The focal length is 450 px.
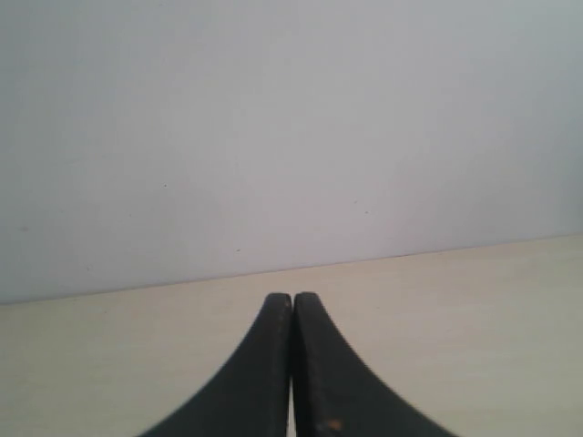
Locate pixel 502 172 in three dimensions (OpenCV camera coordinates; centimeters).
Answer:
(30.6, -4.1, 65.3)

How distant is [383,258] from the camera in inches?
27.90

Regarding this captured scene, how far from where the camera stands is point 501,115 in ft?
2.023

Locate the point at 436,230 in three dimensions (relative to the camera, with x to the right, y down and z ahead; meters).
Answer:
(0.226, 0.047, 0.694)

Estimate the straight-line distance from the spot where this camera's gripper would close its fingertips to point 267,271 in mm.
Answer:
606

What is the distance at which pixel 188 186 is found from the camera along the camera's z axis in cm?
66.2

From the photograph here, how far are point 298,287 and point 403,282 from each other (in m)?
0.150

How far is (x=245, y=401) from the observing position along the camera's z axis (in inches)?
2.73

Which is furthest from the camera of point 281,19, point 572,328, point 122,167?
point 122,167

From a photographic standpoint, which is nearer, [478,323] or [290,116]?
[478,323]

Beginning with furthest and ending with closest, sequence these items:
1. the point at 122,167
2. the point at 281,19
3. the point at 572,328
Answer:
the point at 122,167 → the point at 281,19 → the point at 572,328

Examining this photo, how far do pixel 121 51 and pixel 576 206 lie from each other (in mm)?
681

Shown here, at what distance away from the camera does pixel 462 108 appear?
0.613m

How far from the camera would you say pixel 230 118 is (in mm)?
618

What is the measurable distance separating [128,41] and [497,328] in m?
0.561

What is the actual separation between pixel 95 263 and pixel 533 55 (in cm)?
70.1

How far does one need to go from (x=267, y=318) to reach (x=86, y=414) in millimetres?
459

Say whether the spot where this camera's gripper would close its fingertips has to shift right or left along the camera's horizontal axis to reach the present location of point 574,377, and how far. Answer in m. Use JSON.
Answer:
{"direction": "right", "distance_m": 0.262}

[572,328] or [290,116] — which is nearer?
[572,328]

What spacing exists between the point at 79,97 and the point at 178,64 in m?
0.144

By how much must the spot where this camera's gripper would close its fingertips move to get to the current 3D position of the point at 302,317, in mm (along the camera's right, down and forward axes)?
(1, -8, -20)

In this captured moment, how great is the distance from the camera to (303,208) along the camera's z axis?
67.6cm

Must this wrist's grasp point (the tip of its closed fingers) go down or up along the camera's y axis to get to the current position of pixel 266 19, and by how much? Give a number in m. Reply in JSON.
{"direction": "up", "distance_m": 0.260}

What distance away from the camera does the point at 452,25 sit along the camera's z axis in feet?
1.865

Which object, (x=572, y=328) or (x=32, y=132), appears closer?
(x=572, y=328)

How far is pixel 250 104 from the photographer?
1.999 feet

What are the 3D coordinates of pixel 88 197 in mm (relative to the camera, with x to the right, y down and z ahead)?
(-300, -5, 672)
